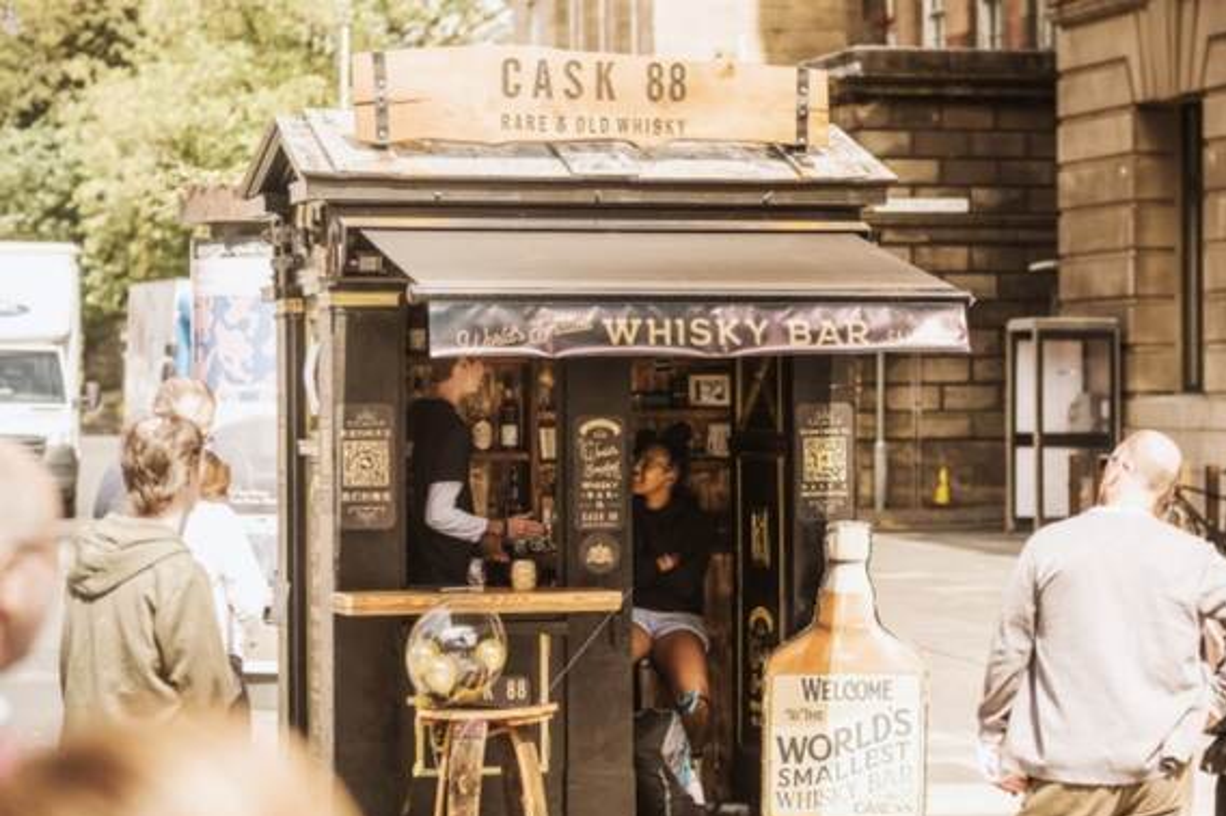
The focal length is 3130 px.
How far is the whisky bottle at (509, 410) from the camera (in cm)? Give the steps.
Edges: (508, 380), (508, 449)
Real span ≈ 26.2 cm
Span in the image = 449 - 380 = 69 px
Distance = focal length · real span / span in the image = 3130 · 26.2 / 69 = 1188.5 cm
